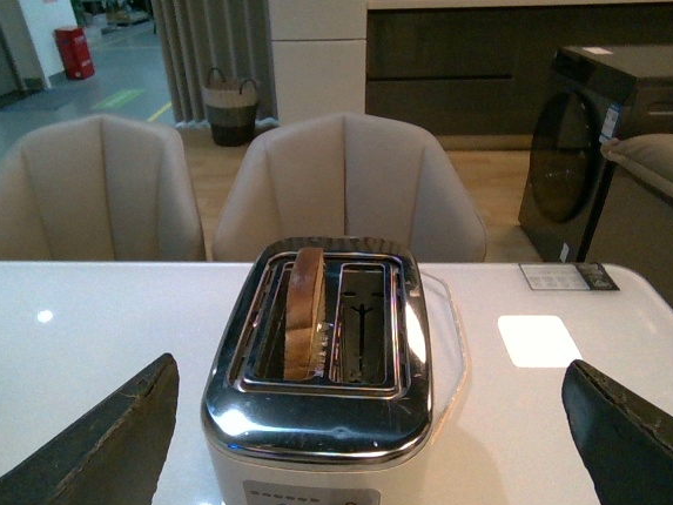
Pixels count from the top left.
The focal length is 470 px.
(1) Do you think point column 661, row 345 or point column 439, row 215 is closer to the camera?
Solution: point column 661, row 345
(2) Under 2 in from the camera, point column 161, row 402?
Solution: Nope
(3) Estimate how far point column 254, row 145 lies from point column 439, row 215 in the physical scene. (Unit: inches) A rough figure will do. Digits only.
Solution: 15
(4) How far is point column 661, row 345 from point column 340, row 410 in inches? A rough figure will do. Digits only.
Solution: 21
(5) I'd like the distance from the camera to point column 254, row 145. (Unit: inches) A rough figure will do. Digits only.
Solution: 35
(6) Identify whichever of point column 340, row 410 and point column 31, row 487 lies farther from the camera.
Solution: point column 340, row 410
